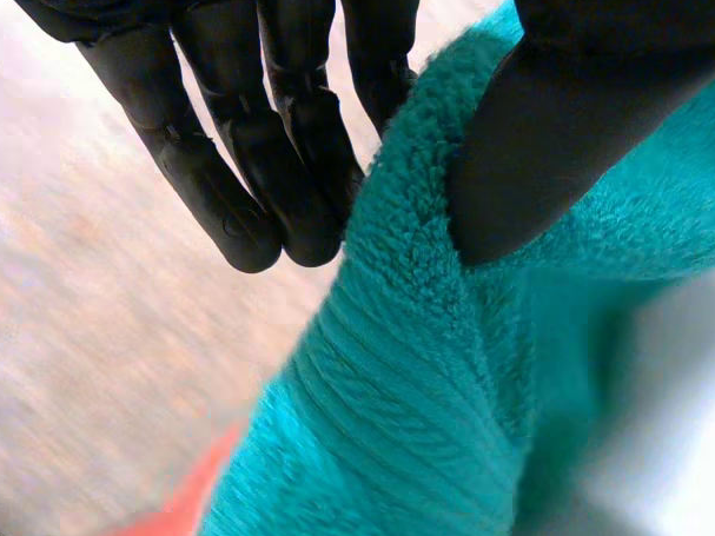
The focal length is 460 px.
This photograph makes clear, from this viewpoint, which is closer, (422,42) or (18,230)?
(18,230)

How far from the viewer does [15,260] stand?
58.0 centimetres

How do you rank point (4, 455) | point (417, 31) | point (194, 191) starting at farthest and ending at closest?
point (417, 31) → point (4, 455) → point (194, 191)

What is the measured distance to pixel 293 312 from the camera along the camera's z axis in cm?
65.3

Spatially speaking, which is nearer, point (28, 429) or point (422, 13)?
point (28, 429)

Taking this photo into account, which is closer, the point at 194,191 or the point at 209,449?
the point at 194,191

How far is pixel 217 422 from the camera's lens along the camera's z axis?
0.629 m

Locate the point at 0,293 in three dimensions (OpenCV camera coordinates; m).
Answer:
(-0.445, 0.032, 0.576)

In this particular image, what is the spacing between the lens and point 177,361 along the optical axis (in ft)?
2.031

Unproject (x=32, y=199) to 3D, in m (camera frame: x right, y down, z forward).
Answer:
(-0.411, -0.086, 0.584)

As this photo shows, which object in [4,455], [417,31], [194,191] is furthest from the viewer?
[417,31]

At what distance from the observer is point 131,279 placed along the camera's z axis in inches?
23.95

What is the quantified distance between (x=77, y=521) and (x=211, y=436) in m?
0.191

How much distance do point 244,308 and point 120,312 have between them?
0.158 m

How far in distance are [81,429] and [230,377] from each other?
0.194 metres

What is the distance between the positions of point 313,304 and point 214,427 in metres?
0.214

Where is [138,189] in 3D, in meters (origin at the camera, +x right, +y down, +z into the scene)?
(-0.289, -0.104, 0.612)

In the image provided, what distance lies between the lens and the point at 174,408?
24.32 inches

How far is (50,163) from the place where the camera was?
0.589 metres

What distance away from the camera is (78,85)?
596 millimetres

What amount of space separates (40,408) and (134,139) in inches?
14.36

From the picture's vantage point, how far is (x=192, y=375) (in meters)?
0.623

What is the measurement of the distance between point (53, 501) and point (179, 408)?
18.7 cm
